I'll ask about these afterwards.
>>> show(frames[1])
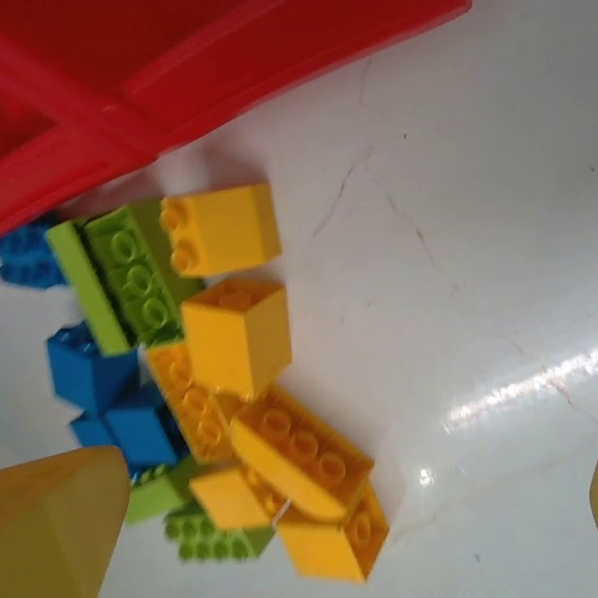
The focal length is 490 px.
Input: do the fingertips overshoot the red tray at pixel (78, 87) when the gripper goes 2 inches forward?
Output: no
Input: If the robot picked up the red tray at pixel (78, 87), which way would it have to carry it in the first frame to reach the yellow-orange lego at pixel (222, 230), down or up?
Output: down
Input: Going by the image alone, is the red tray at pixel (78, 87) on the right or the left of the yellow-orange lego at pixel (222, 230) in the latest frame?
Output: left
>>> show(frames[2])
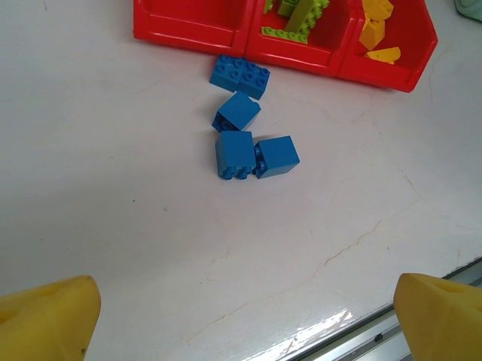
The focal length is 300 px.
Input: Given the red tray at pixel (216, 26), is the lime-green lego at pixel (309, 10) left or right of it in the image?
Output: right
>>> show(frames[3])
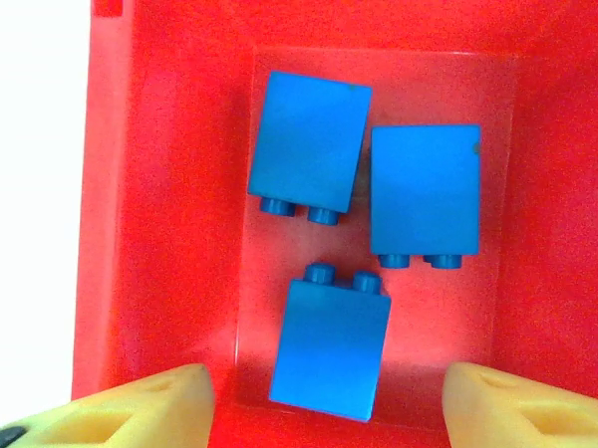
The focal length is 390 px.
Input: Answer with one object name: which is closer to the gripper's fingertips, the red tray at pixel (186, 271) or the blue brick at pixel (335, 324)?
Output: the blue brick
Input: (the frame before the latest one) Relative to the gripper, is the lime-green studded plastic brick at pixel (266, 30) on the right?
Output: yes
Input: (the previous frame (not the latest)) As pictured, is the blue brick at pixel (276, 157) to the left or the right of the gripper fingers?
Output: right
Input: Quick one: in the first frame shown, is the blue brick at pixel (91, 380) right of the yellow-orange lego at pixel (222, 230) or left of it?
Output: left
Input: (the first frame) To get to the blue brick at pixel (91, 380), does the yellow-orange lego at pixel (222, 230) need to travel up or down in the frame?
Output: down
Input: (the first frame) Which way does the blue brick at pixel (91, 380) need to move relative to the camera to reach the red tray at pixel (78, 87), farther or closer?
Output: closer
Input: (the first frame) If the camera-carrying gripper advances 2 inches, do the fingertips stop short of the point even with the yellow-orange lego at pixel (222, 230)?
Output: yes
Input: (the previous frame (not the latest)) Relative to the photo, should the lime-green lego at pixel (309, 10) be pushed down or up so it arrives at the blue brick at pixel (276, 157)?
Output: down
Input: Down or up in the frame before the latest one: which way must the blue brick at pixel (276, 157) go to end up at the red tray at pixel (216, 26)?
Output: up
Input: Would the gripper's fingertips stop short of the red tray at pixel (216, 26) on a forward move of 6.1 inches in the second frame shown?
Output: yes
